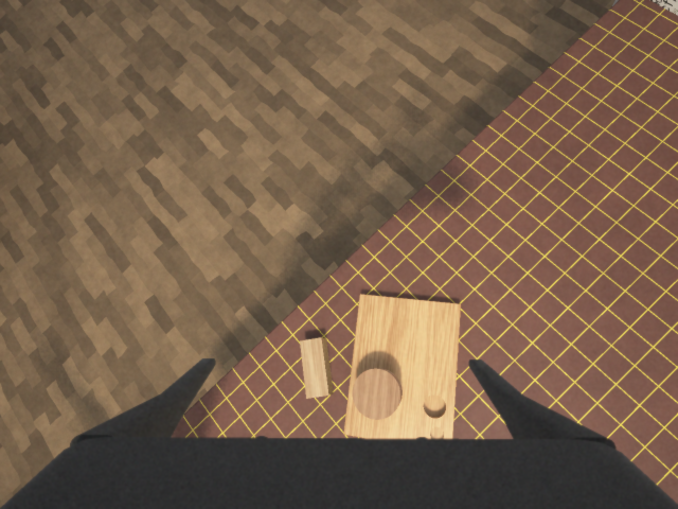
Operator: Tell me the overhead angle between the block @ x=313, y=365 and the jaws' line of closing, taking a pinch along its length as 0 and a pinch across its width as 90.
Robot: 81°
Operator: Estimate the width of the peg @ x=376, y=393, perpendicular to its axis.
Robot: 5.0 cm
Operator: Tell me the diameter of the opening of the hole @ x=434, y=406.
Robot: 2.4 cm
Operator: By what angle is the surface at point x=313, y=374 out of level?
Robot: 0°
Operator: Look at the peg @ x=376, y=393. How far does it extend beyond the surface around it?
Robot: 3.9 cm
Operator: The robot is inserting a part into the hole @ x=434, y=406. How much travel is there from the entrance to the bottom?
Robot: 1.4 cm
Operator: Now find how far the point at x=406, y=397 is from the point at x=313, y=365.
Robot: 11.1 cm
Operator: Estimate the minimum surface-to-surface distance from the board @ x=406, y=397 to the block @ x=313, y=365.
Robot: 2.0 cm
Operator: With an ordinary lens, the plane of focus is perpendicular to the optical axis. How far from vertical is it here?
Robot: 72°
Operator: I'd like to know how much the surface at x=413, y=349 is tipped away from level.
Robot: 0°
